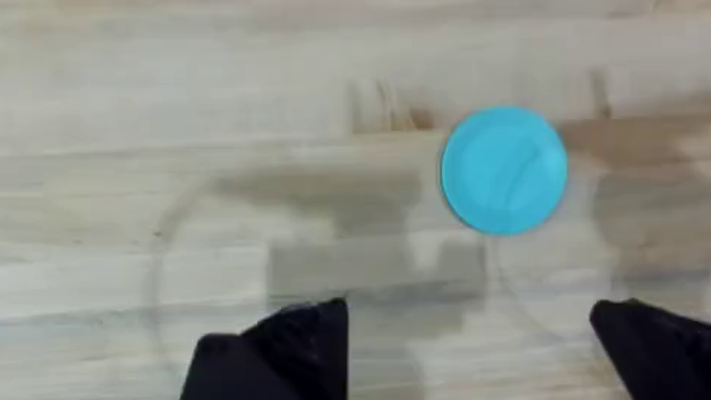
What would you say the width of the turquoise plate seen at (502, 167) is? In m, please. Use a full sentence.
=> For the turquoise plate seen at (502, 167), the width is 0.117 m.
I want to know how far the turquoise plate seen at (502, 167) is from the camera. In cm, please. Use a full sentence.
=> Looking through the camera, the turquoise plate seen at (502, 167) is about 48.8 cm away.
